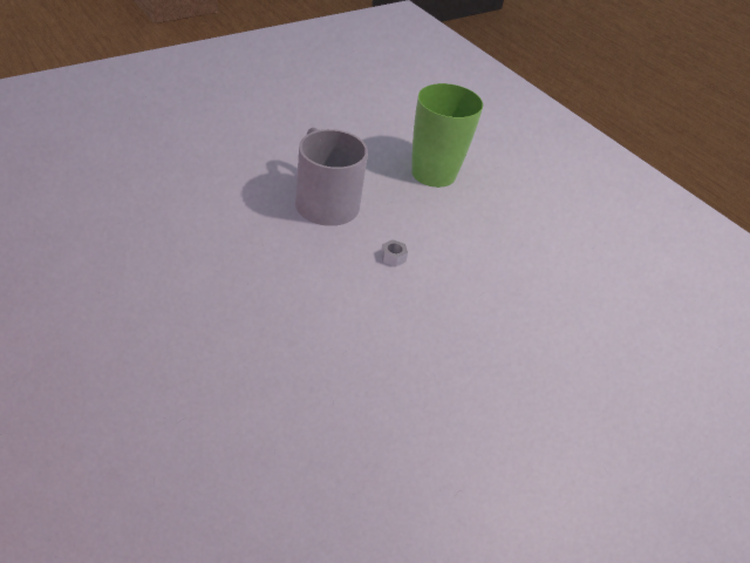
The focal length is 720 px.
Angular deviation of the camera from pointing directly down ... 46 deg
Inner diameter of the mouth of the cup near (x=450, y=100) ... 2.9 inches
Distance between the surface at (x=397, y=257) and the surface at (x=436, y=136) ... 6.3 inches
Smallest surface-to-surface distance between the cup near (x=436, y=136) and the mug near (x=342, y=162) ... 3.1 inches
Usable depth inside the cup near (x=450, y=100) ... 3.8 inches
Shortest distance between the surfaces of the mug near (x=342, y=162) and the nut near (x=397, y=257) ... 2.4 inches
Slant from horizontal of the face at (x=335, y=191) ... 90 deg
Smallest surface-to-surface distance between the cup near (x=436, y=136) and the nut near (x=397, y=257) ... 5.1 inches
